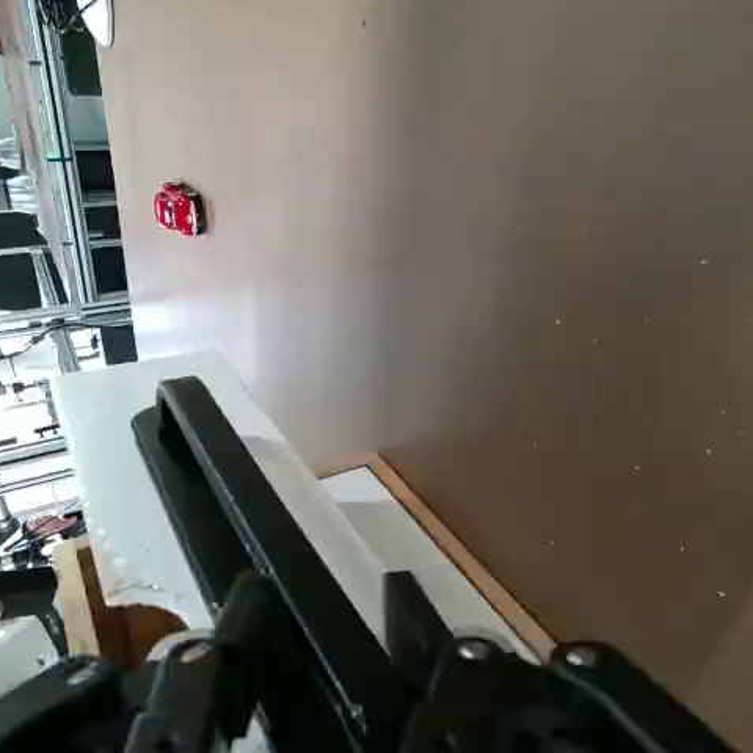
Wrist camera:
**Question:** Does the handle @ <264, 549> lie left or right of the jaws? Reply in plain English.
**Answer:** From what I can see, left.

